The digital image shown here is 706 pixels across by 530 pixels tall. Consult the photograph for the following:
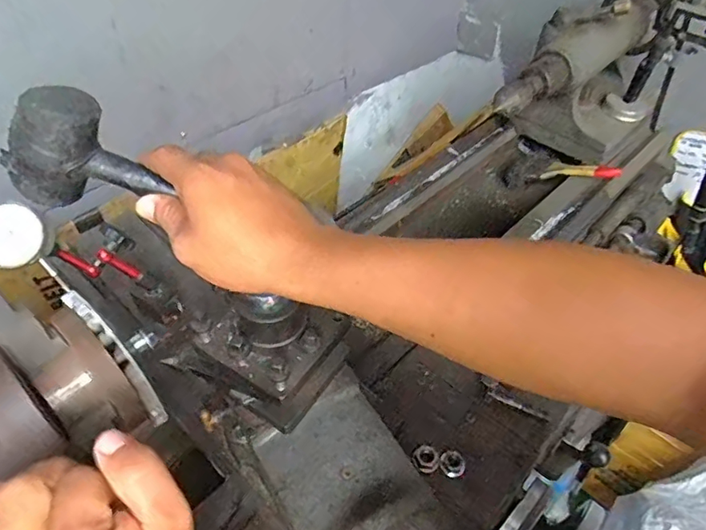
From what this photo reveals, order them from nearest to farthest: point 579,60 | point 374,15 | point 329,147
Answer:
1. point 579,60
2. point 329,147
3. point 374,15

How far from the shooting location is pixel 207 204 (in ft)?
1.100

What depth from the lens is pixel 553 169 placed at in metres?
0.924

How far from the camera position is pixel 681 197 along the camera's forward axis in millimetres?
1097

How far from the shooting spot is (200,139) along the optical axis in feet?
3.143

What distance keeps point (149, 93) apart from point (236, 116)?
179 millimetres

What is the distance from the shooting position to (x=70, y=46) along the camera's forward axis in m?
0.731

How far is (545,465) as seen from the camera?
62.4 cm

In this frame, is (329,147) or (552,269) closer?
(552,269)

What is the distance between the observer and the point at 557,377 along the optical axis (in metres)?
0.291

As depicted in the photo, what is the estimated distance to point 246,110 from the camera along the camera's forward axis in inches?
39.40

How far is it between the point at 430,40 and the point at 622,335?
1252 mm

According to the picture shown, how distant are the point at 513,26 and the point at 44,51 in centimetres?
99.3

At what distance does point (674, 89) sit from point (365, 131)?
65.8 centimetres

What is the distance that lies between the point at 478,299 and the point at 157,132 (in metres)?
0.757

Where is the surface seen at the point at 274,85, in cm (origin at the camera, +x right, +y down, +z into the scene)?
(-15.4, -35.2, 102.1)

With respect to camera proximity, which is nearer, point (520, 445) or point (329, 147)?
point (520, 445)

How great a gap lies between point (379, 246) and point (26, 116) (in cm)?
23.8

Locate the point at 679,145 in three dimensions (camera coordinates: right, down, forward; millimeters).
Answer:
(677, -247, 1079)

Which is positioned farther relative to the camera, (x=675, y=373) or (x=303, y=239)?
(x=303, y=239)

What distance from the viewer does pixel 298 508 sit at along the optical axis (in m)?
0.420

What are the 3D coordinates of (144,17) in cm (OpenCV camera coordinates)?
(-32.0, -38.0, 79.8)

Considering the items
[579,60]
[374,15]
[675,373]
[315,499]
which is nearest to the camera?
[675,373]
